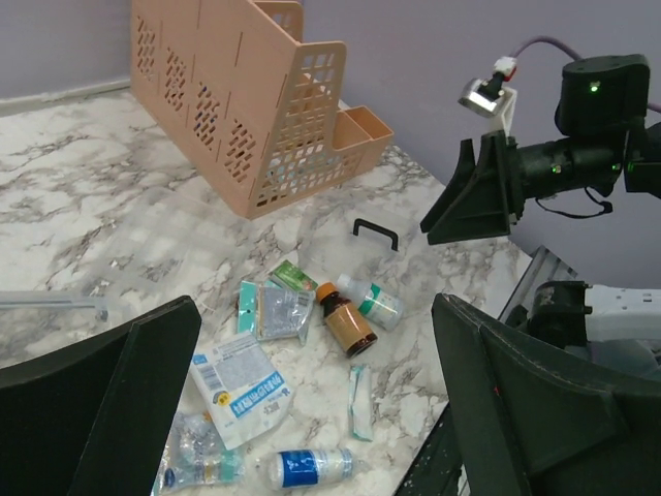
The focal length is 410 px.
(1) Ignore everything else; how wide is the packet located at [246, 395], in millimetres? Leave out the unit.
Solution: 84
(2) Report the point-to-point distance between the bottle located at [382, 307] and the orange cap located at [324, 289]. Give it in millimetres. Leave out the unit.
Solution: 83
